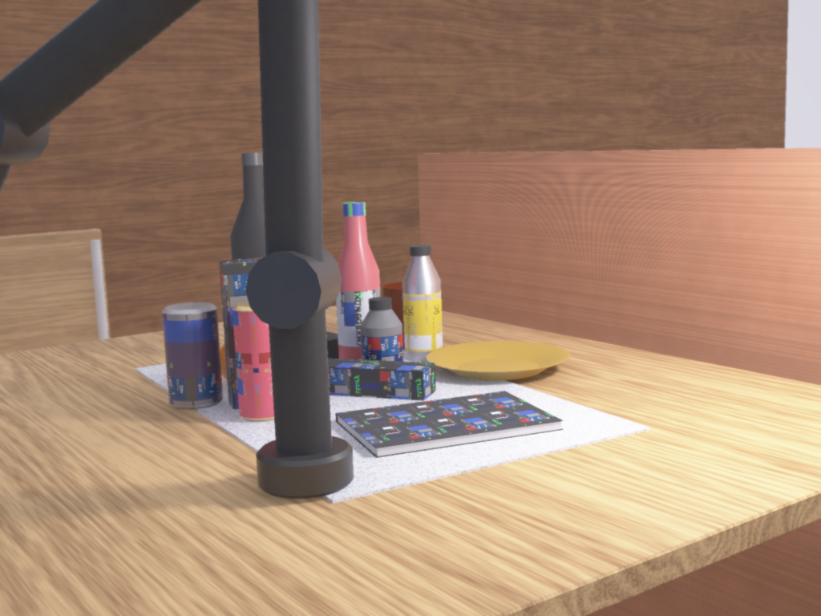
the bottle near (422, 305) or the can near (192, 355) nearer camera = the can
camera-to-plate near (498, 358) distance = 4.6 feet
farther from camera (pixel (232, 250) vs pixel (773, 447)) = pixel (232, 250)
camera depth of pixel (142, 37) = 2.8 feet
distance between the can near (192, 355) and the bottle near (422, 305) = 1.2 feet
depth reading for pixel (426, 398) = 4.0 feet
